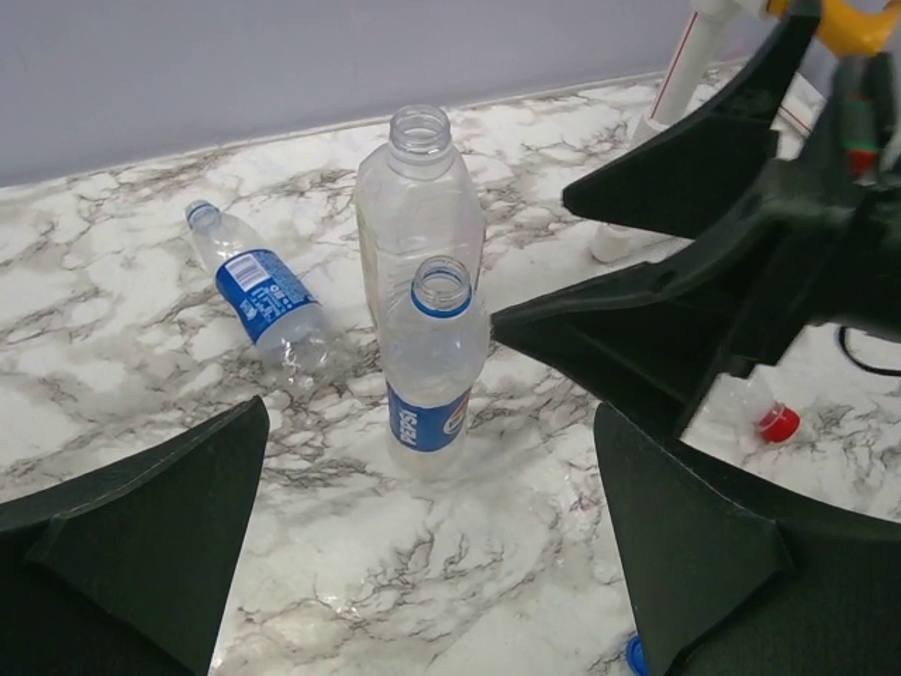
Is a right pan the correct fix for the blue label near <258, 285> being off-centre?
=> no
Which way should the gripper drift, left or right, to bump into the bottle cap near <780, 423>?
=> right
With pixel x growing to the right, is the gripper's x-coordinate larger or smaller than the blue label near <258, 285>'s in the camera image?
=> larger
